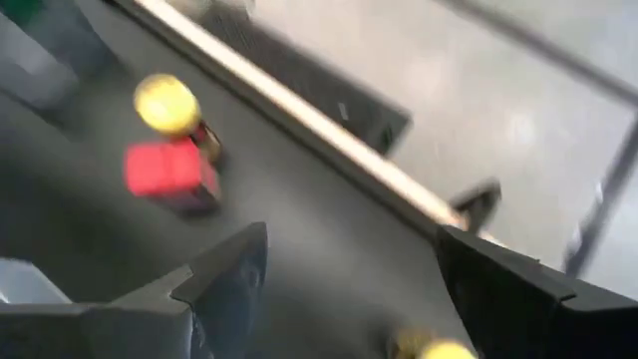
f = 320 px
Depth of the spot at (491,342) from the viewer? The depth is 3.1 inches.
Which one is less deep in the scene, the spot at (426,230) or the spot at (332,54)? That's the spot at (426,230).
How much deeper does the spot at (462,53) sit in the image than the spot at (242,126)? It's 42.0 inches farther away.
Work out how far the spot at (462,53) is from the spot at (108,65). 57.8 inches
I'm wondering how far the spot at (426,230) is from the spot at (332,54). 48.4 inches
